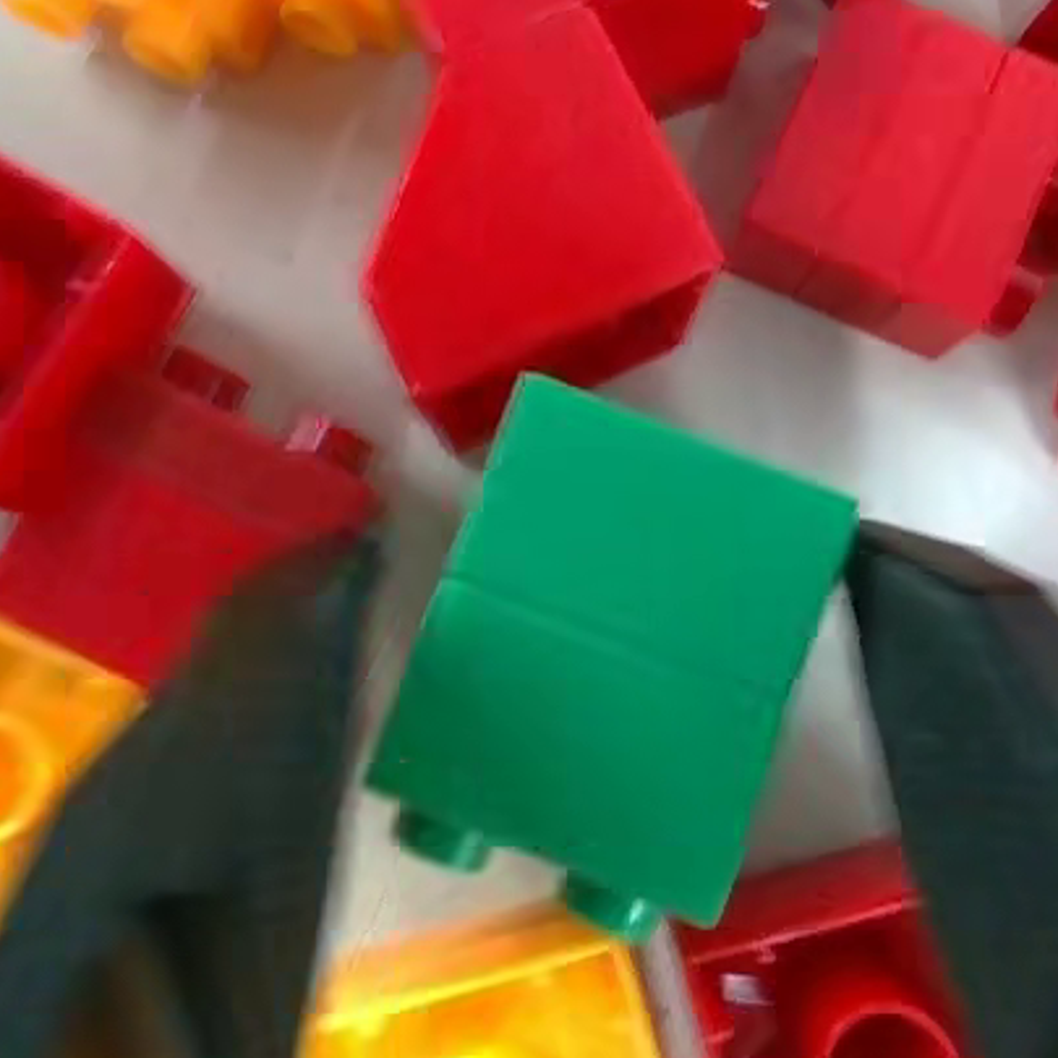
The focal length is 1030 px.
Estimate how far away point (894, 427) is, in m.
0.121
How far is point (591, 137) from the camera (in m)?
0.098
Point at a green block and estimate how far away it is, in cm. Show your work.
Position in the image: (607, 643)
Edges: (537, 856), (699, 439)
Size in the image = √((699 − 537)² + (856 − 439)²) = 447 px
Real size ≈ 3.9 cm
Depth = focal length × real size ÷ size in the image = 1030 × 3.9 ÷ 447 = 9.0 cm
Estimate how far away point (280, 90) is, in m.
0.128
